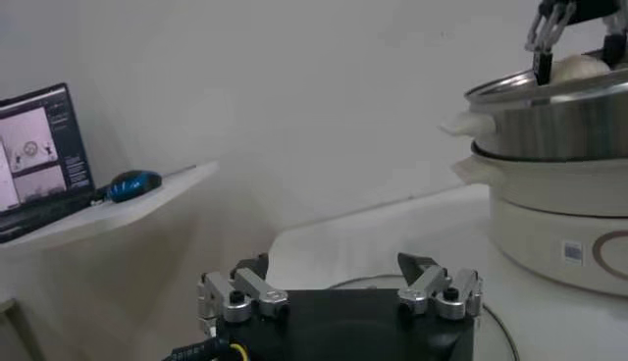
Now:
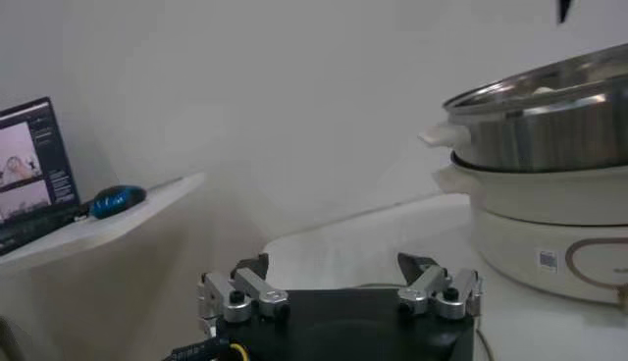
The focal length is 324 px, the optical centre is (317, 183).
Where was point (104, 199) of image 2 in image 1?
[121, 183]
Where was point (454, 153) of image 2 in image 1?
[475, 144]
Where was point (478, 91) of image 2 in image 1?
[502, 82]
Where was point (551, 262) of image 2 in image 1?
[577, 254]
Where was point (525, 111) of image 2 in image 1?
[552, 98]
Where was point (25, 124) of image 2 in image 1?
[41, 109]
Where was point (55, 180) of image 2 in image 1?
[70, 165]
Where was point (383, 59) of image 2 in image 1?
[400, 50]
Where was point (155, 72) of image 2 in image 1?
[170, 60]
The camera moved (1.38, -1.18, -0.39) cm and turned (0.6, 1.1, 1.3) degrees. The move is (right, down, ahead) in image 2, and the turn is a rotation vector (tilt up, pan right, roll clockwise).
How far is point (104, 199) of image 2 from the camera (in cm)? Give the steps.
In image 1: (121, 183)
Lens distortion: small
Corrected for the turn = (121, 183) rotated by (-0.6, -1.1, -1.3) degrees = (112, 191)
Disparity in x = 112 - 104 = 8 px, too small to triangulate
Estimated depth ~ 46.7 cm
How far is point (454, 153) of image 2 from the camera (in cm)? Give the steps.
In image 1: (475, 144)
Lens distortion: small
Corrected for the turn = (475, 144) rotated by (-0.6, -1.1, -1.3) degrees = (466, 144)
Disparity in x = 466 - 454 = 12 px
Pixels from centre = 466 - 317 = 149 px
Depth = (focal length * move right - pixels from centre * move ahead) / disparity = (324 * 1.38 - 149 * (-0.39)) / 12 = (447.12 - (-58.11)) / 12 = 505.23 / 12 = 42.1 cm
